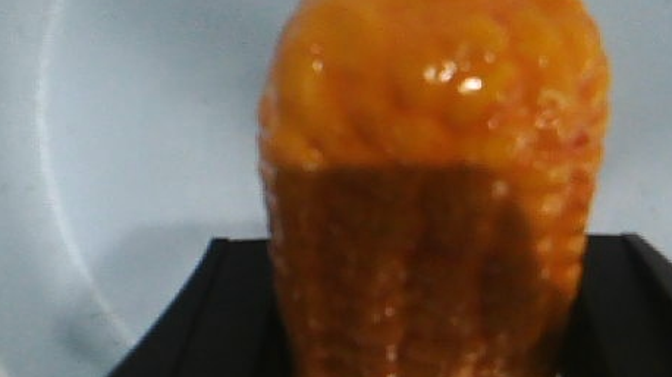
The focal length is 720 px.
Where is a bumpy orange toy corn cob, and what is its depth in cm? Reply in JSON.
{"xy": [433, 110], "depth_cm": 7.7}
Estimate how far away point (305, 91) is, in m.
0.08
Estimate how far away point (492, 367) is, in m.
0.09
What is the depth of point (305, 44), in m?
0.08
